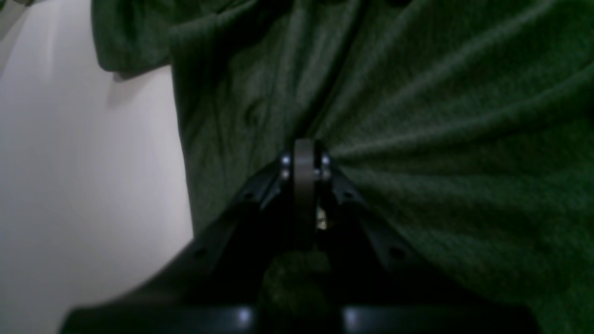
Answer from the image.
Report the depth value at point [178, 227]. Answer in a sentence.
Point [178, 227] has a depth from the camera of 13.6 centimeters.

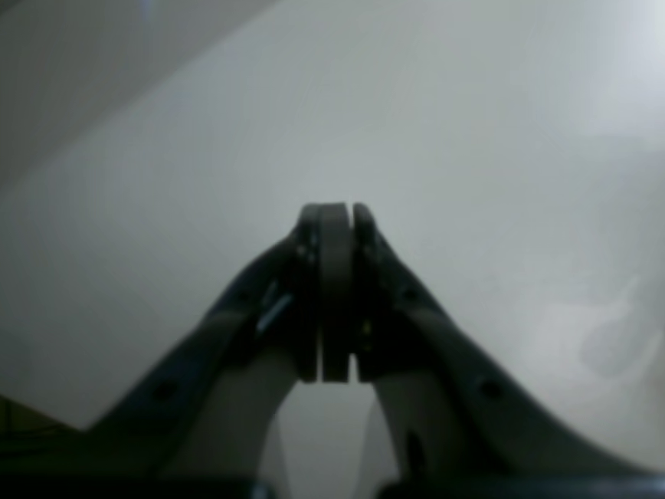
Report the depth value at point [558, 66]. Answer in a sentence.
Point [558, 66] has a depth from the camera of 24.1 centimeters.

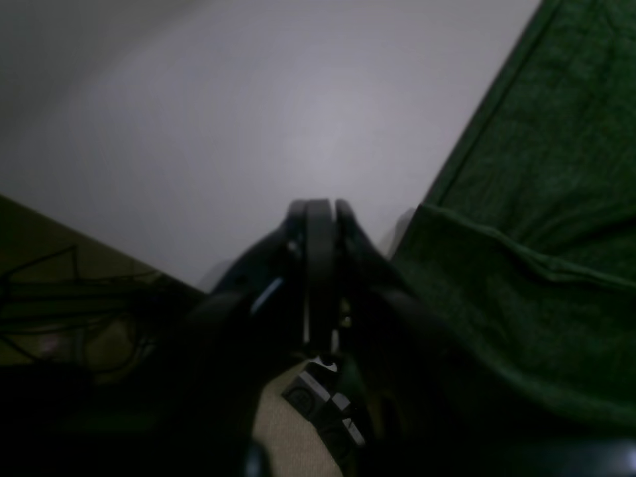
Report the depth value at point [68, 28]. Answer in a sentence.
Point [68, 28] has a depth from the camera of 24.1 centimeters.

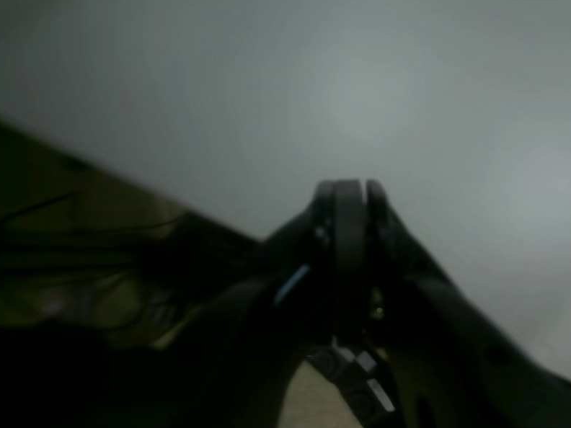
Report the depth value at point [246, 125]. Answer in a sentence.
Point [246, 125] has a depth from the camera of 21.4 centimeters.

